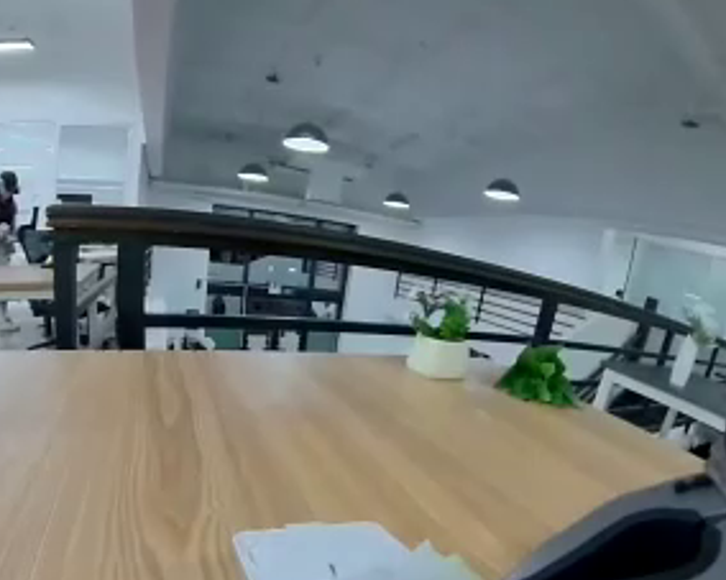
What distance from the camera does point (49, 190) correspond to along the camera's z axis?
13.178ft

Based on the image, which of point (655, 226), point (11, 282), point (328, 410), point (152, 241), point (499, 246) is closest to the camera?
point (328, 410)

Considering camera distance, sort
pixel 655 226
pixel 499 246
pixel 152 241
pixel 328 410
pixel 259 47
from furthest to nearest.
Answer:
pixel 499 246 > pixel 655 226 > pixel 259 47 > pixel 152 241 > pixel 328 410

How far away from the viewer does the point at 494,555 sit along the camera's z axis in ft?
0.83

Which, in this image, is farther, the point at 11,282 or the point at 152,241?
the point at 11,282

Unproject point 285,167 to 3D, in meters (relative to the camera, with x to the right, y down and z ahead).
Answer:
(-1.355, -2.239, 7.007)

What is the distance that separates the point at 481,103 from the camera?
16.533 ft

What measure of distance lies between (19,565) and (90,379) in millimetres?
366

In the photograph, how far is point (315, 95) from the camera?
5.25 metres

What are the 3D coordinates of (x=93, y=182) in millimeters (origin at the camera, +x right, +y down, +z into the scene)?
(-3428, -1584, 4488)

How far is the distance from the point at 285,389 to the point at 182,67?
5.35m

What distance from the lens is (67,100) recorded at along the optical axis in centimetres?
384.4

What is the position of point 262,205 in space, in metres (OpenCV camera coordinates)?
(-1.731, -1.520, 6.794)

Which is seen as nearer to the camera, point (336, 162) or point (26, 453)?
point (26, 453)

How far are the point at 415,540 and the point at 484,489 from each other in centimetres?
13.0

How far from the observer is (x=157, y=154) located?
493.0 cm

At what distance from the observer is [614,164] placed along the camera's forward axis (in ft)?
16.16

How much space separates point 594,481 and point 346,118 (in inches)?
243.00

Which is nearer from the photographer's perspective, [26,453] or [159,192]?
[26,453]

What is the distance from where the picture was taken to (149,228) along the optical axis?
2.530ft

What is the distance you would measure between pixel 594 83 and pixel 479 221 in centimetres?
283.5

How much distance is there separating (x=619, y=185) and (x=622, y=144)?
1.747ft

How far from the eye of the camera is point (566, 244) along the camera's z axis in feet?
18.21
